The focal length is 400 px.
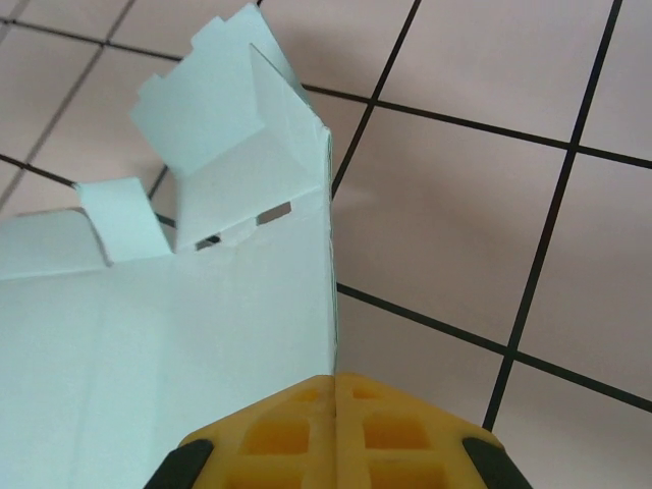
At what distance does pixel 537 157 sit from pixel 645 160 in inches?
1.73

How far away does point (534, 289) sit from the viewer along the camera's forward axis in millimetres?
170

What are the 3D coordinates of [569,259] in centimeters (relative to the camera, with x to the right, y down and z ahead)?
(10.4, 0.4, 17.0)

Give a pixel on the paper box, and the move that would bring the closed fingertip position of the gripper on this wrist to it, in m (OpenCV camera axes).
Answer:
(154, 337), offset (-0.084, 0.008, 0.099)

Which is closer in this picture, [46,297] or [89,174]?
[46,297]

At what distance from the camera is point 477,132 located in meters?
0.197

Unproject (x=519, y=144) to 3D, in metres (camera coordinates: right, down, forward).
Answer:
(0.092, -0.050, 0.191)

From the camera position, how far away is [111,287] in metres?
0.208

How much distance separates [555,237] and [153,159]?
0.709 ft

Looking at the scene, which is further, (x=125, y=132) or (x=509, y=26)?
(x=125, y=132)

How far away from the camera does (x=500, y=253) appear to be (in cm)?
17.7

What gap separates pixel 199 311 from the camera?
18.4 cm

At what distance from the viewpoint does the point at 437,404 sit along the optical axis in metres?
0.164

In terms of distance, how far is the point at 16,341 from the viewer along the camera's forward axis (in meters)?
0.210

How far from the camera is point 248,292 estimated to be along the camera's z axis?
0.172m

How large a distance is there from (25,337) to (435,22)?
0.279 m

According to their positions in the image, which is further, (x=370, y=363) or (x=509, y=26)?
(x=509, y=26)
